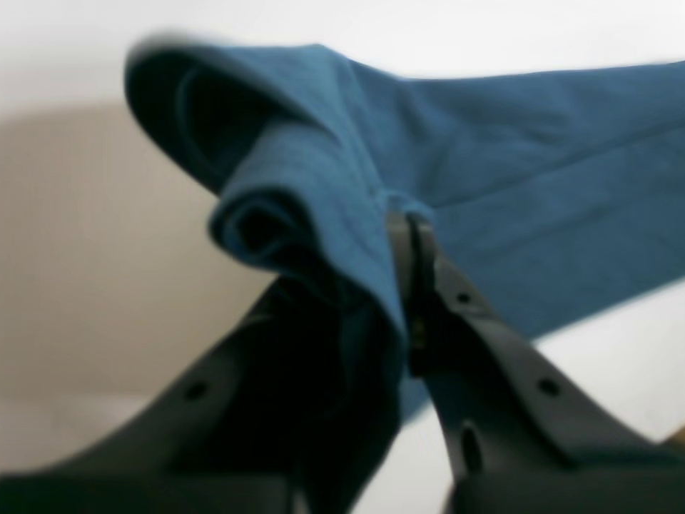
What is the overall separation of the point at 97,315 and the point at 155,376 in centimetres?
3.5

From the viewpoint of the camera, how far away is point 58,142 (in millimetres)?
171

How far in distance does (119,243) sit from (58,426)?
0.077 m

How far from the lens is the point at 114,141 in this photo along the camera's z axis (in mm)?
176

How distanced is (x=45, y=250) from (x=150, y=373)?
0.214 feet

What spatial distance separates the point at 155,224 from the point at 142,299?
0.033m

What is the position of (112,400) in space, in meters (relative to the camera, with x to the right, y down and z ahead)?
(-0.096, 0.060, 0.170)

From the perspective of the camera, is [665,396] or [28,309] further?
[665,396]

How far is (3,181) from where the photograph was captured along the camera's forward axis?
6.52 inches

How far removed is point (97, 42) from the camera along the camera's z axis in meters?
0.176

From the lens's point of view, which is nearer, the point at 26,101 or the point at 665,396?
the point at 26,101

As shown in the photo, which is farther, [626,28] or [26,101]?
[626,28]

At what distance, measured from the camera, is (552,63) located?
23.9 cm

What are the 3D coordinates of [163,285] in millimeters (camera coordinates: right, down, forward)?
(-78, 12, 178)

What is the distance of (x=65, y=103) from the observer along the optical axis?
0.172 metres

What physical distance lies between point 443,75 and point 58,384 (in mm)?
235

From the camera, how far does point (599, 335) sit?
0.800 feet

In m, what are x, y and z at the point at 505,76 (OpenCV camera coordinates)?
(0.097, -0.107, 0.223)

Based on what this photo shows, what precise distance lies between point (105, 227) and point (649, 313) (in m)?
0.338

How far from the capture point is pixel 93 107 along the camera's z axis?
0.175m

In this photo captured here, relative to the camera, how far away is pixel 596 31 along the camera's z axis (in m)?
0.257
